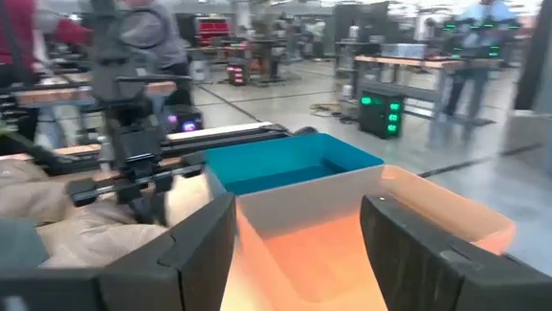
estimated 3D distance, point (351, 209) to point (209, 26)	487 cm
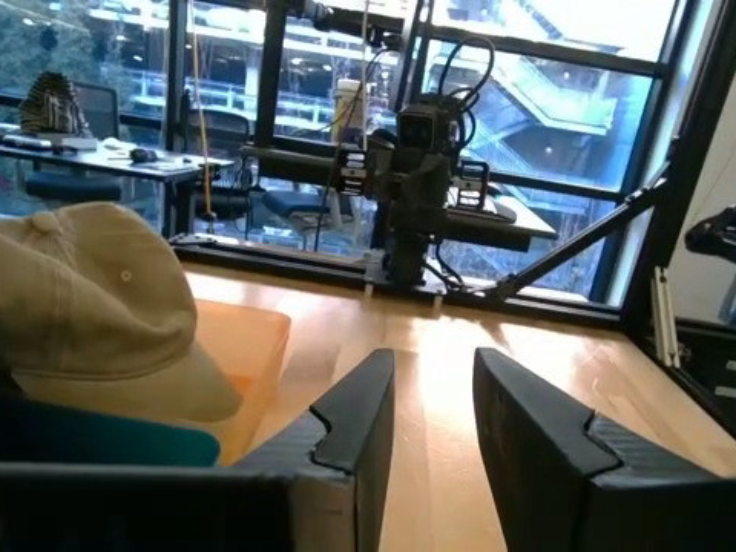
estimated 3D distance, point (535, 266) to point (126, 192)	318 cm
